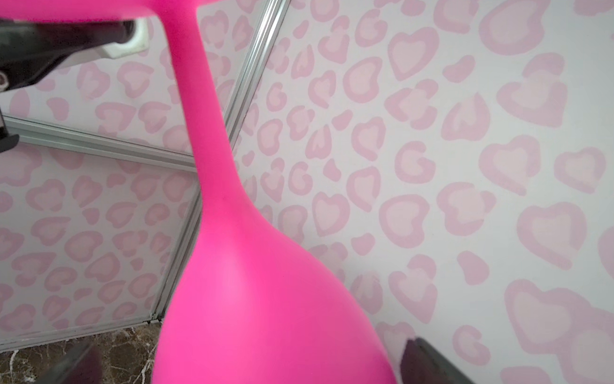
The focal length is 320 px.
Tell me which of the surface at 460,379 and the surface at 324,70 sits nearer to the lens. the surface at 460,379
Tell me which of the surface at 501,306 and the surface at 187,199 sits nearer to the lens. the surface at 501,306
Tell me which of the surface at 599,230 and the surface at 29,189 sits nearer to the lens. the surface at 599,230
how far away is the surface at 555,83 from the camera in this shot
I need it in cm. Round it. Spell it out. forty-one centimetres
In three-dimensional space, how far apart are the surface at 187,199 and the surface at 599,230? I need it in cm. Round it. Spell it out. sixty-seven centimetres
